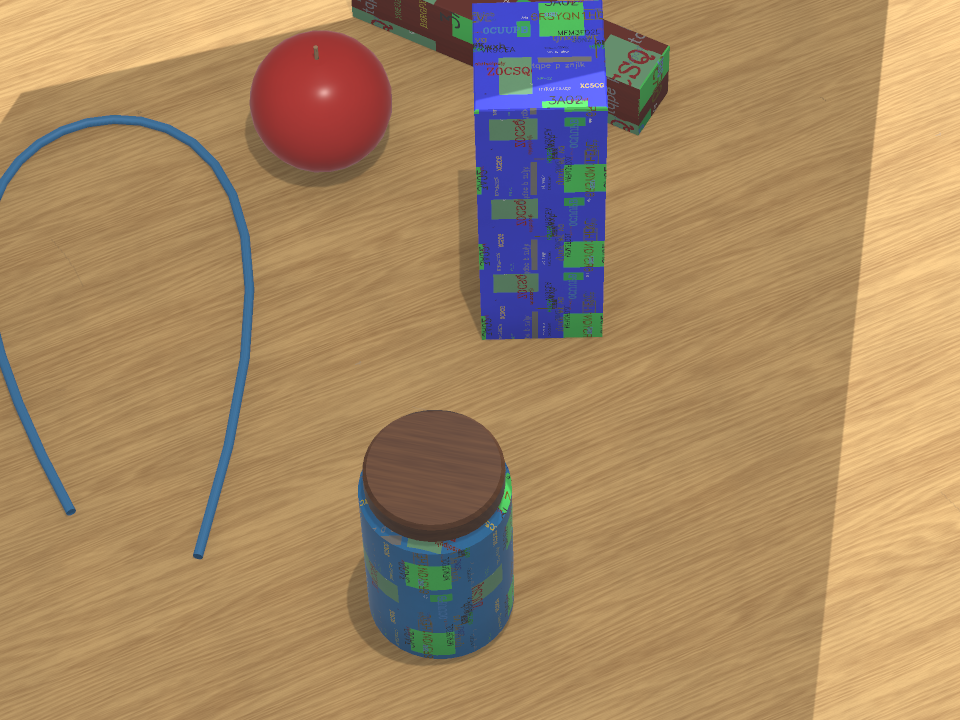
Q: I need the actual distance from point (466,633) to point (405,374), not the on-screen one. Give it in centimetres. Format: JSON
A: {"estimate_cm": 19}
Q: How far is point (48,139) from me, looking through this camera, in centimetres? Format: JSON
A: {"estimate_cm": 179}
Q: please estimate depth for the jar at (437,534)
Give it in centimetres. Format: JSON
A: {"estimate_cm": 148}
